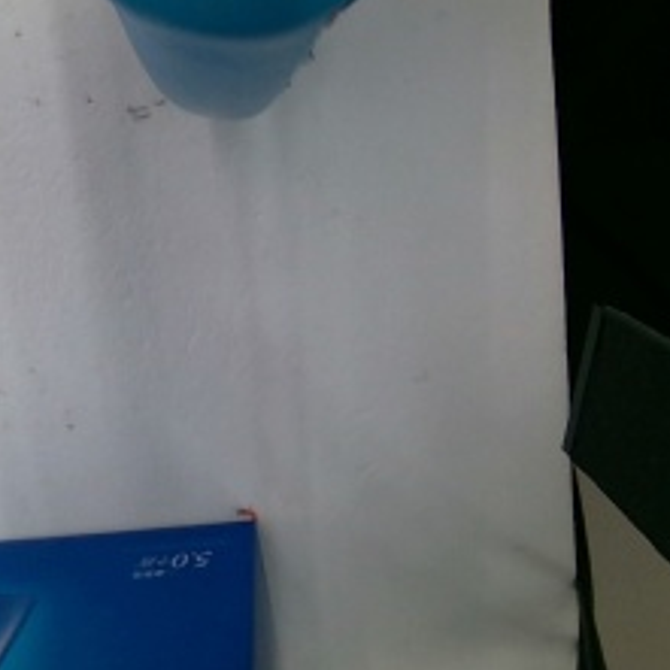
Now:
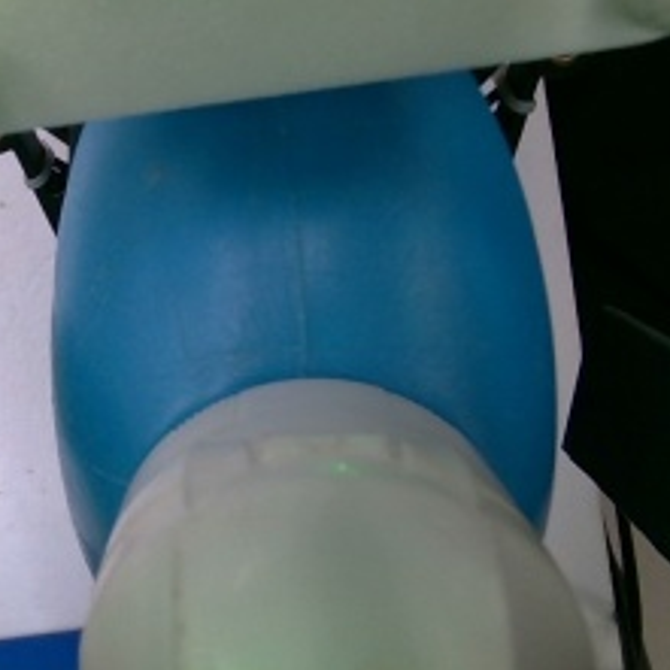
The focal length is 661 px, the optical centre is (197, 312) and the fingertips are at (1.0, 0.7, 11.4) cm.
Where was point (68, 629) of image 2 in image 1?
[49, 536]
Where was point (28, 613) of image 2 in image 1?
[13, 517]
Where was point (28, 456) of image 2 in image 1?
[32, 354]
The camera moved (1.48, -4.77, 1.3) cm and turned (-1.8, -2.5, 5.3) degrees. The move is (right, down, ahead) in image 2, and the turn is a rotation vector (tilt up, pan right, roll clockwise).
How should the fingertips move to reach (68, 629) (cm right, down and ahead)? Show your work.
Match in image 1: (49, 536)
Lens distortion: small
Without the rotation = (49, 536) rotated by (1.8, 2.5, -5.3) degrees = (100, 523)
Disparity in y = 523 - 629 = -106 px
Pixels from centre = 523 - 312 = 211 px
Depth = (focal length · move down - pixels from centre · move ahead) / disparity = (661 · (-4.77) - 211 · 1.3) / (-106) = (-3152.97 - 274.3) / (-106) = -3427.27 / (-106) = 32.3 cm
Right of the camera = (x - centre x) · depth / focal length = (68 - 197) · 32.3 / 661 = -6.3 cm
Down from the camera = (y - centre y) · depth / focal length = (629 - 312) · 32.3 / 661 = 15.5 cm
Offset = (right, down, depth) - fingertips = (-6.3, 15.5, 32.3) - (1.0, 0.7, 11.4) = (-7.3, 14.8, 20.9) cm
Would closing now pinch that exact spot? no
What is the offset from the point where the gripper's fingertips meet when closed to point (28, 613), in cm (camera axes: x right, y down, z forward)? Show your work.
Match in image 1: (13, 517)
Lens distortion: small
Without the rotation = (13, 517) rotated by (1.8, 2.5, -5.3) degrees = (64, 507)
Disparity in y = 507 - 613 = -106 px
Pixels from centre = 507 - 312 = 195 px
Depth = (focal length · move down - pixels from centre · move ahead) / disparity = (661 · (-4.77) - 195 · 1.3) / (-106) = (-3152.97 - 253.5) / (-106) = -3406.47 / (-106) = 32.1 cm
Right of the camera ≈ -8.3 cm
Down from the camera ≈ 14.8 cm
Offset = (right, down, depth) - fingertips = (-8.3, 14.8, 32.1) - (1.0, 0.7, 11.4) = (-9.3, 14.1, 20.7) cm
Would closing now pinch that exact spot? no
